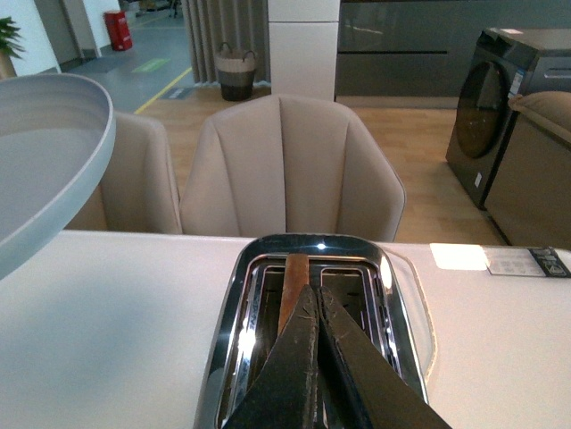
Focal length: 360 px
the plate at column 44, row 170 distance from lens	22 cm.
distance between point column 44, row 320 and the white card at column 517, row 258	78 cm.
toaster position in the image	No toaster in this image.
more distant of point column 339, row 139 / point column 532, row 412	Point column 339, row 139.
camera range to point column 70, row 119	24 cm.
